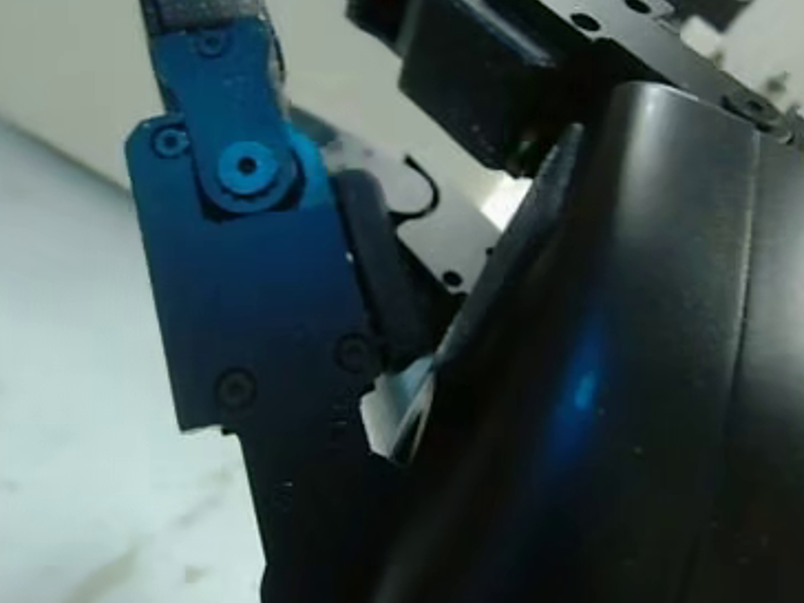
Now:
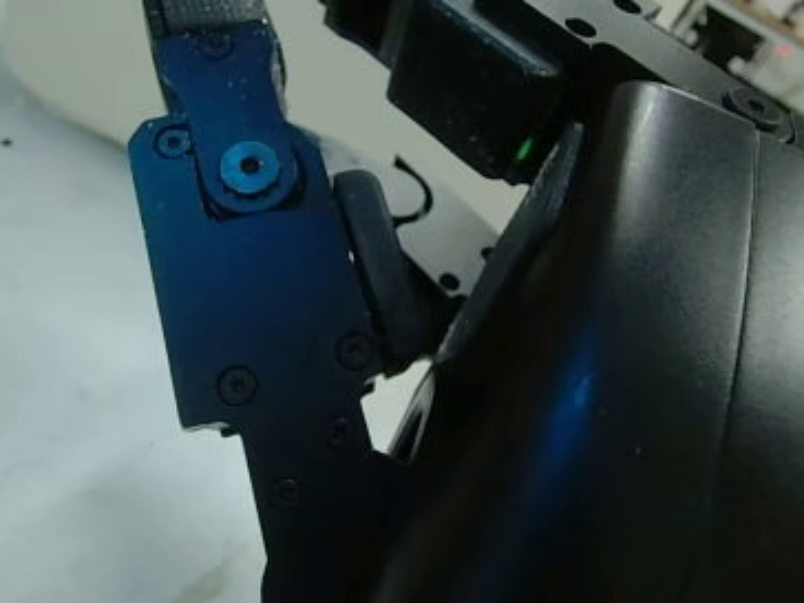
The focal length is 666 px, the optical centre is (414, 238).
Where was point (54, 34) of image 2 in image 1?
out of view
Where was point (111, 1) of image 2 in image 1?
[57, 9]
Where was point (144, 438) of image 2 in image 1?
[61, 432]
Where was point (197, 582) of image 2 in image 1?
[105, 568]
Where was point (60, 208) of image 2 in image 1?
out of view
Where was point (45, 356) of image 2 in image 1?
out of view
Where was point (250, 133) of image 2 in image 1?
on the gripper
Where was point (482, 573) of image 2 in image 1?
on the gripper
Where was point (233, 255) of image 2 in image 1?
on the gripper
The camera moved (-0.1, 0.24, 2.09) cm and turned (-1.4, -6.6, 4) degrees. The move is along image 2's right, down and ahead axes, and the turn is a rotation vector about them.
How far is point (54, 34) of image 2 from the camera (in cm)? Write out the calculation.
In image 1: out of view, so can't triangulate
Depth by eye ≈ 25.6 cm
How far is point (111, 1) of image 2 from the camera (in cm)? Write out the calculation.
In image 1: (57, 9)
Lens distortion: small
Without the rotation = (57, 9) rotated by (1.4, 6.6, -4) degrees = (133, 25)
Disparity in y = 25 − 1 = 24 px
Pixels from centre = 25 − 238 = -213 px
Depth = (focal length × move down − pixels from centre × move ahead) / disparity = (666 × 0.24 − (-213) × 2.09) / 24 = (159.84 − (-445.17)) / 24 = 605.01 / 24 = 25.2 cm
